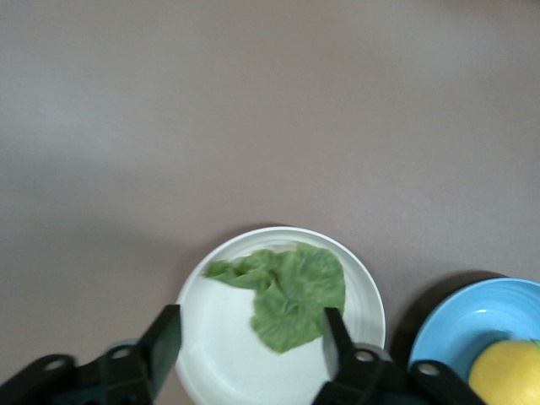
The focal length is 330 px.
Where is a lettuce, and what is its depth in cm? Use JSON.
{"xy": [291, 291], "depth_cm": 30.2}
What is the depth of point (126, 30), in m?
0.302
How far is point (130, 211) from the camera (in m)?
0.307
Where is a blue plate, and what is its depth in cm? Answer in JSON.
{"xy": [447, 330], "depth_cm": 31.4}
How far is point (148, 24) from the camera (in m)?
0.303
